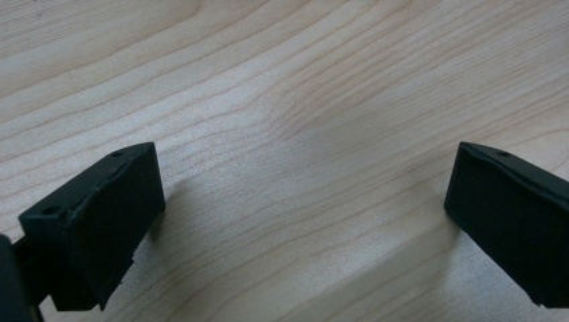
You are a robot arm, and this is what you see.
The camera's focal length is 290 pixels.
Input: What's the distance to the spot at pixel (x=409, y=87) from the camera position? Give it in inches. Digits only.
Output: 4.7
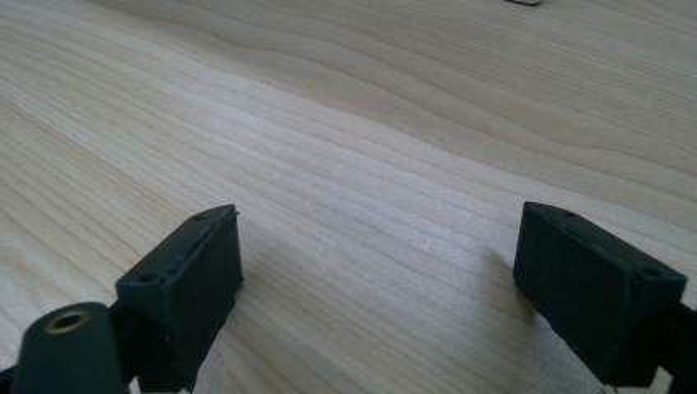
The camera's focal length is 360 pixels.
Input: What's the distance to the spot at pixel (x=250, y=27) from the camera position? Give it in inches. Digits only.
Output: 6.2
